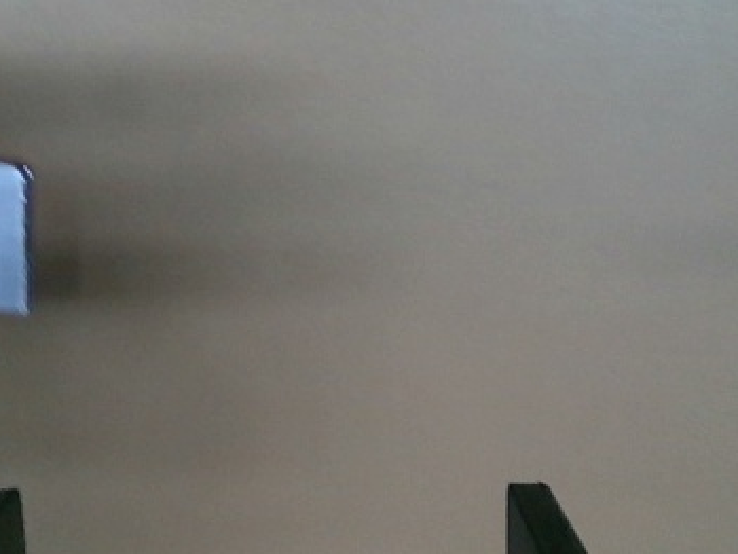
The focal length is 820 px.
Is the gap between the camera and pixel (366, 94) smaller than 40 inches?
Yes
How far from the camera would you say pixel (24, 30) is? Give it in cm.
About 41.4 centimetres
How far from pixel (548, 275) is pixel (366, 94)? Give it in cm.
About 14.1 centimetres
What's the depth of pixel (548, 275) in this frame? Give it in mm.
About 457 millimetres
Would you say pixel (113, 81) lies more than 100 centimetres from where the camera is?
No
